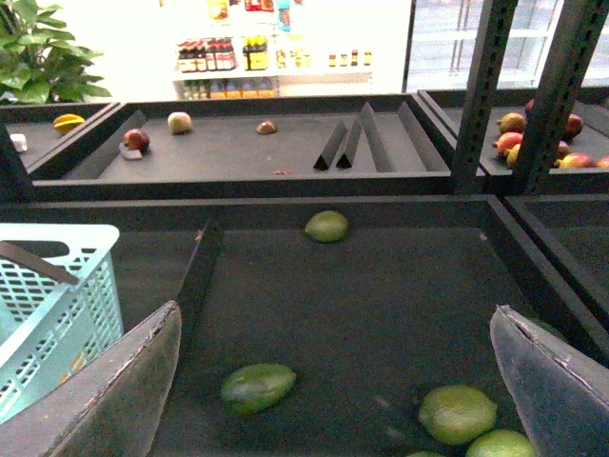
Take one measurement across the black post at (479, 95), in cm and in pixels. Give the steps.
Physical size ≈ 5.3 cm
Opposite edges: (467, 93), (493, 98)
Size in pixels = √((493 - 467)² + (98 - 93)²) = 26 px
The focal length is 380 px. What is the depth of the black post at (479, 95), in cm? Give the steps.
Depth = focal length · physical size / size in pixels = 380 · 5.3 / 26 = 77.5 cm
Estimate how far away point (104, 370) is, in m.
0.072
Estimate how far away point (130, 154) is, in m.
1.244
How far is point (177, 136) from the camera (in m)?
1.403
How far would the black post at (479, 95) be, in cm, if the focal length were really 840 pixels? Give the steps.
Depth = focal length · physical size / size in pixels = 840 · 5.3 / 26 = 171.2 cm
